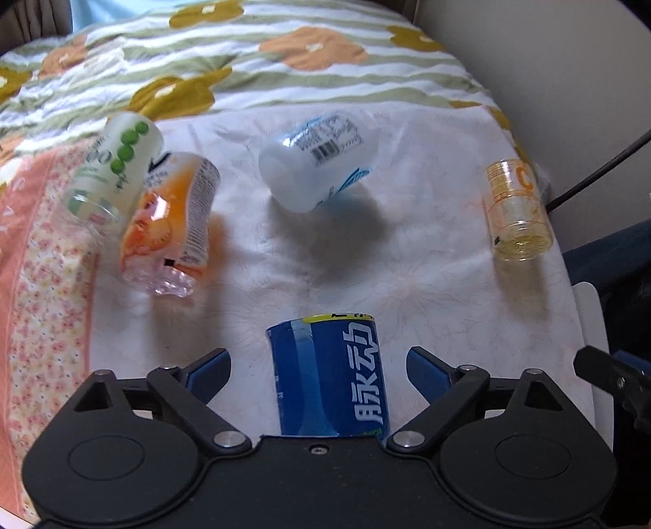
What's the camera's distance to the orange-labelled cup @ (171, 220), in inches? 6.3 in.
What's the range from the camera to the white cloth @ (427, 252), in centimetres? 23.8 cm.
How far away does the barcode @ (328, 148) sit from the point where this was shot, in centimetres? 19.1 cm.
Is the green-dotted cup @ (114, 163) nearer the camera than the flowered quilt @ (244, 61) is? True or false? True.
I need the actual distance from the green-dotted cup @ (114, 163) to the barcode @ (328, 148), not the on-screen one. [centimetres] 15.7 cm.
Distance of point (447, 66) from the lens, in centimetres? 61.1 cm.
